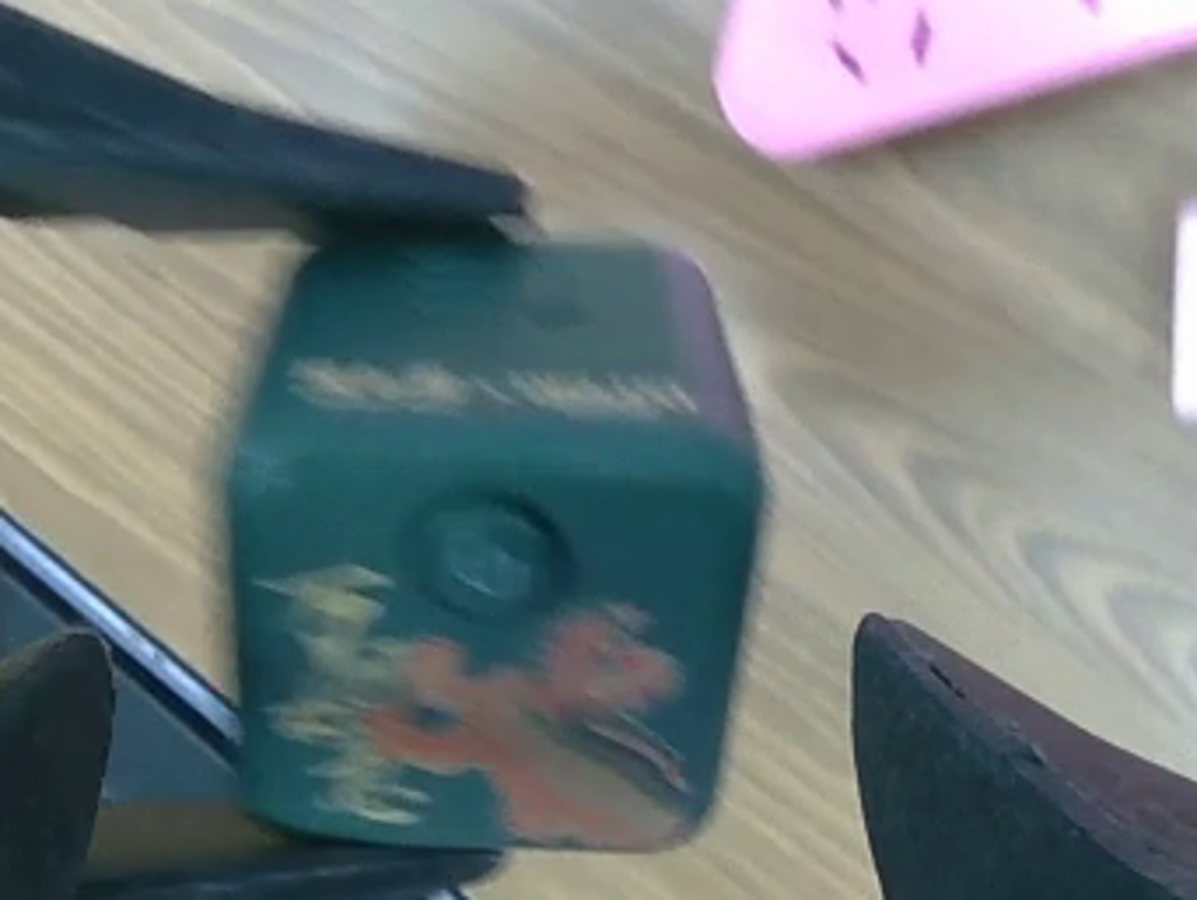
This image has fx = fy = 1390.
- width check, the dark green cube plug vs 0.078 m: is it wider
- No.
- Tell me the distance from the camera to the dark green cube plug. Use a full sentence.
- The dark green cube plug is at a depth of 0.137 m.
